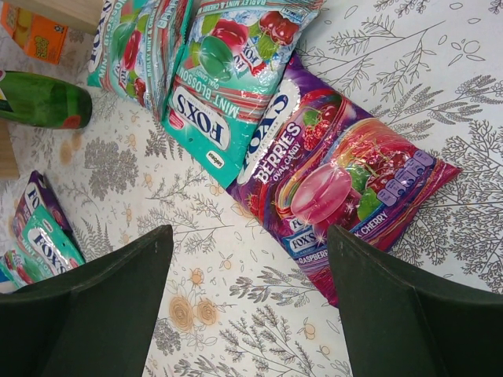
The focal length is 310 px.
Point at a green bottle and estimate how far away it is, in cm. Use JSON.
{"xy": [34, 100], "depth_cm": 37.9}
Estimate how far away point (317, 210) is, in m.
0.224
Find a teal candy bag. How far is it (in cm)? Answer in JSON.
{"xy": [241, 42], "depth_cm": 25.0}
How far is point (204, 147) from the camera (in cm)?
30.3
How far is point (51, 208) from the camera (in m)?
0.486
